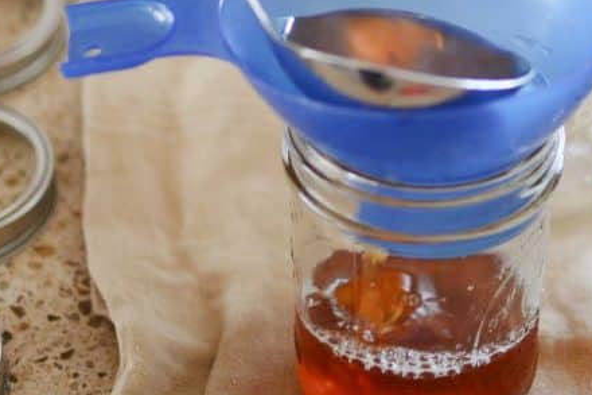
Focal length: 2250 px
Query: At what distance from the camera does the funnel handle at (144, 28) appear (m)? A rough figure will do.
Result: 0.70 metres
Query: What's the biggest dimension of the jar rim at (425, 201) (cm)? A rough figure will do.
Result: 8 centimetres
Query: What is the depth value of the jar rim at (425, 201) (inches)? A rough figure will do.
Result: 27 inches
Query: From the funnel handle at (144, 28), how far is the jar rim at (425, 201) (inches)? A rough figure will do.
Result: 4 inches
